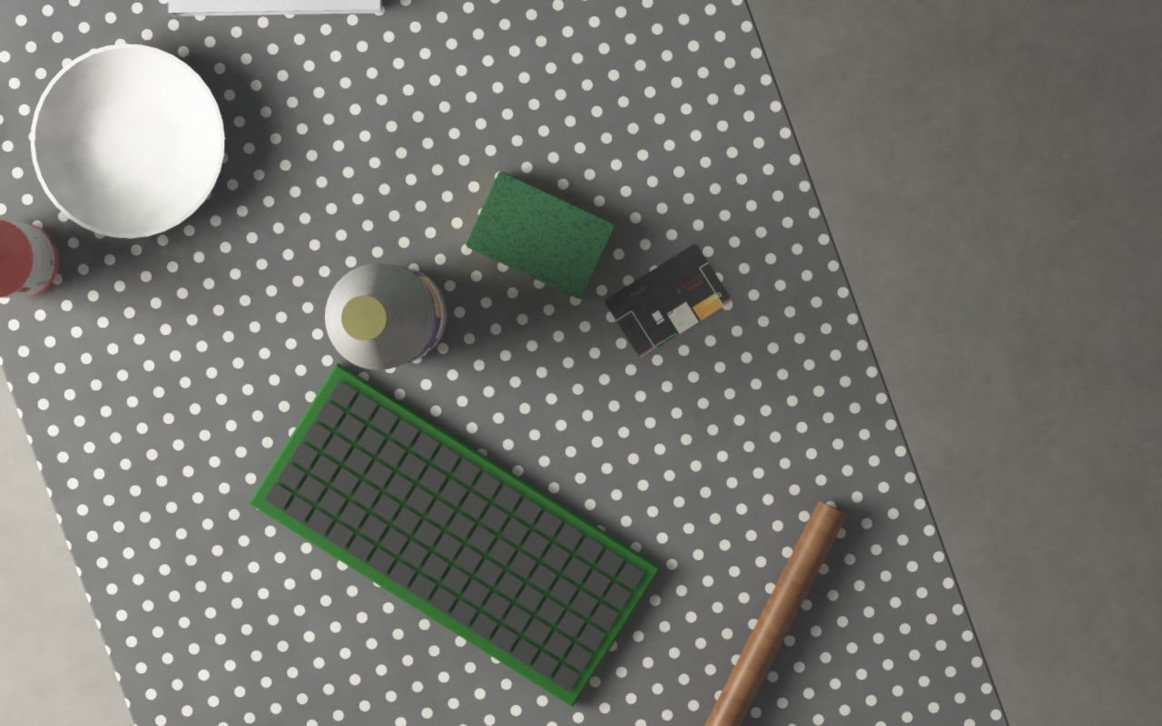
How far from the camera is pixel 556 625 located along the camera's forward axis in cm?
188.6

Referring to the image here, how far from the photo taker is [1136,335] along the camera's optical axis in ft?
8.414

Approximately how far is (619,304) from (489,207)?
5.06 inches

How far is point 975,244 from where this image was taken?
8.406 ft

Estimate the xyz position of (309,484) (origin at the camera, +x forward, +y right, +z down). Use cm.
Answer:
(188.0, -21.3, 9.5)

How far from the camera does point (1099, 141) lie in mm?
2559

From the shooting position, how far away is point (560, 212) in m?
1.866

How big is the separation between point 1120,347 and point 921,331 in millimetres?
213

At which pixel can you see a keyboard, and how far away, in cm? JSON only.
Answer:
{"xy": [455, 534], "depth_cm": 188.4}

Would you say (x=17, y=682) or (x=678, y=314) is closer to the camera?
(x=678, y=314)

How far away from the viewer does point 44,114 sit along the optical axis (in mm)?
1859

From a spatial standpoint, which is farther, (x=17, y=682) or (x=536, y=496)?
(x=17, y=682)

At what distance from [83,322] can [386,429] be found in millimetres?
254

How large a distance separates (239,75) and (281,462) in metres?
0.306

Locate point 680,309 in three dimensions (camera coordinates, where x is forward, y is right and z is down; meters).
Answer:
(1.892, 0.078, -0.042)

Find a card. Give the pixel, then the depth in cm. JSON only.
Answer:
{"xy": [667, 300], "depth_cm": 189.2}

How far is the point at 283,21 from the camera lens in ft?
6.193

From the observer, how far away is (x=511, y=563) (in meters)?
1.885
